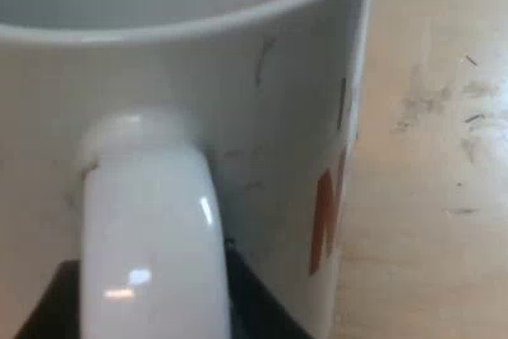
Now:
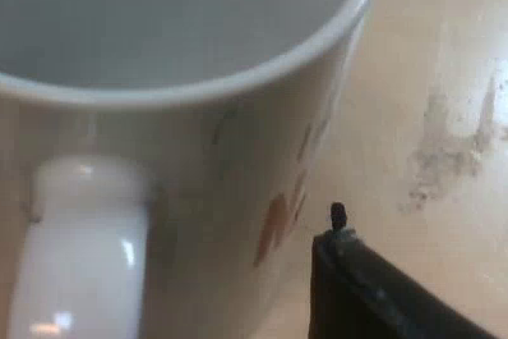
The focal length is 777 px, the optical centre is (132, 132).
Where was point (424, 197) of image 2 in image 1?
[406, 125]
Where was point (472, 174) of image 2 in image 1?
[439, 113]
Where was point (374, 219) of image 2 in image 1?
[374, 137]
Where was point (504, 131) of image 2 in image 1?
[463, 87]
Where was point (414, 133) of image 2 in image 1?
[402, 88]
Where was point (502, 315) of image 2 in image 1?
[450, 190]
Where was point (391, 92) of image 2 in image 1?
[388, 63]
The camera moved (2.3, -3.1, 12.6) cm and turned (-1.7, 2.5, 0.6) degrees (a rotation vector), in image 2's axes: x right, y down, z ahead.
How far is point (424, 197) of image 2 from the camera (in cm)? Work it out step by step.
In image 1: (406, 125)
Lens distortion: small
Without the rotation = (406, 125) rotated by (1.7, -2.5, -0.6) degrees = (368, 100)
Disparity in y = 100 − 197 = -97 px
Pixels from centre = 100 − 132 = -32 px
Depth = (focal length × move down − pixels from centre × move ahead) ÷ disparity = (777 × (-3.1) − (-32) × 12.6) ÷ (-97) = (-2408.7 − (-403.2)) ÷ (-97) = -2005.5 ÷ (-97) = 20.7 cm
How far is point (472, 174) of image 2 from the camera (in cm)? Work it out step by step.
In image 1: (439, 113)
Lens distortion: small
Without the rotation = (439, 113) rotated by (1.7, -2.5, -0.6) degrees = (400, 87)
Disparity in y = 87 − 174 = -87 px
Pixels from centre = 87 − 132 = -45 px
Depth = (focal length × move down − pixels from centre × move ahead) ÷ disparity = (777 × (-3.1) − (-45) × 12.6) ÷ (-87) = (-2408.7 − (-567)) ÷ (-87) = -1841.7 ÷ (-87) = 21.2 cm
